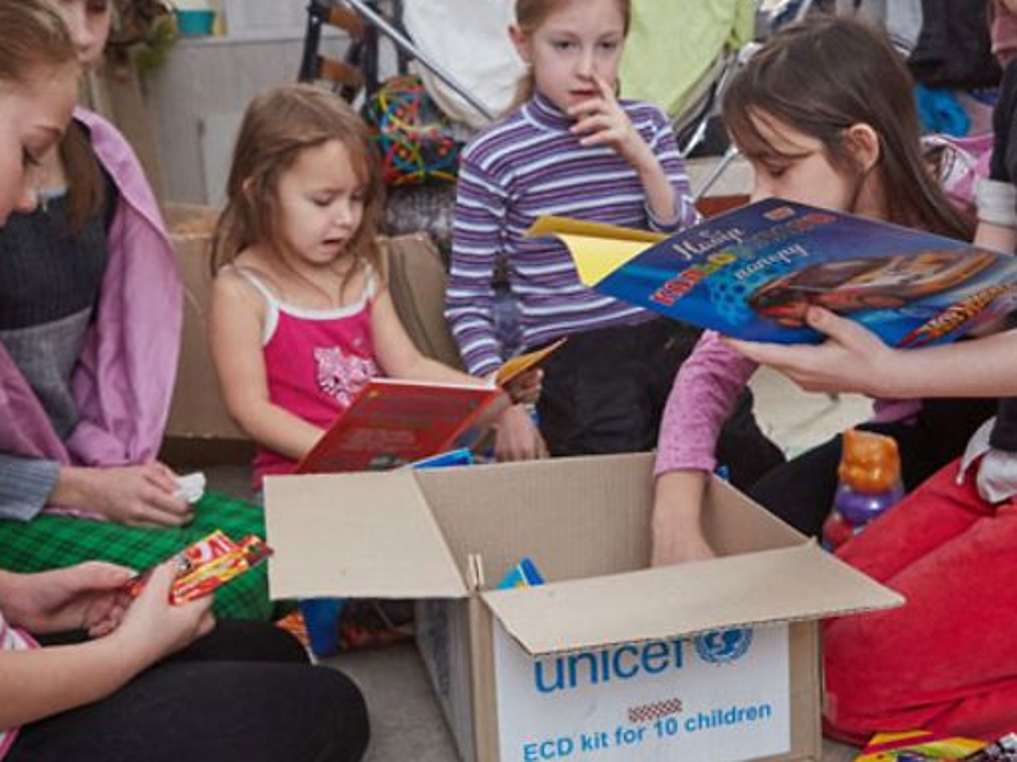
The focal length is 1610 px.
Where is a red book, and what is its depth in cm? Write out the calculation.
Location: (398, 425)
Edge pixels: (298, 461), (499, 391)
Span in the image = sqrt((499 - 298)^2 + (461 - 391)^2) = 213 px
Actual span: about 24.8 cm
Depth = focal length * actual span / span in the image = 1610 * 24.8 / 213 = 187.5 cm
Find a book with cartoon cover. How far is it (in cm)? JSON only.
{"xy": [809, 270], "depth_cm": 134.1}
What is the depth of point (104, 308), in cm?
205.4
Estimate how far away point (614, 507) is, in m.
1.890
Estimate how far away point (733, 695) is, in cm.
153.6
